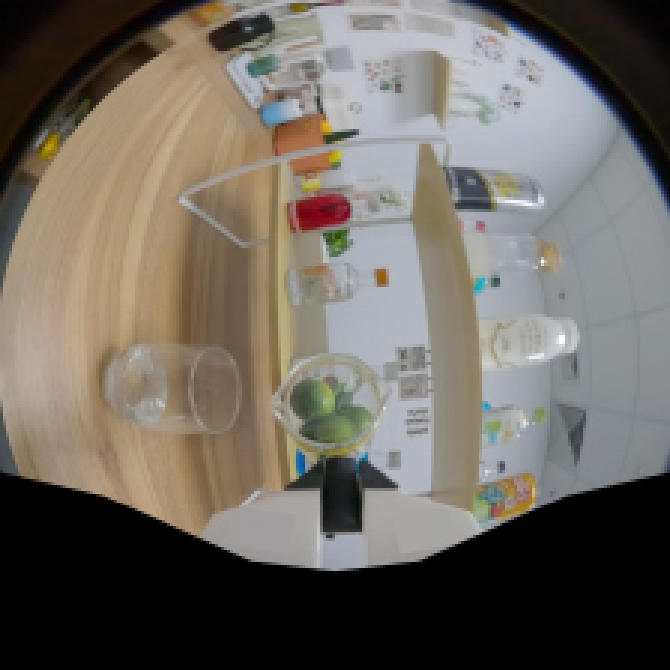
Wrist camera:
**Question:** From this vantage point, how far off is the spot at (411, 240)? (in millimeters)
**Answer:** 2050 mm

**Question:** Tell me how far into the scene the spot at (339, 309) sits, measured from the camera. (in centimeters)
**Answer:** 211.6 cm

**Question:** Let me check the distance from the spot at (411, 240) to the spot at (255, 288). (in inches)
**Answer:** 73.9 in

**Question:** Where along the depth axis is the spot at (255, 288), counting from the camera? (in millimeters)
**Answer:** 516 mm

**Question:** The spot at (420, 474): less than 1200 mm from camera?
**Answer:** no

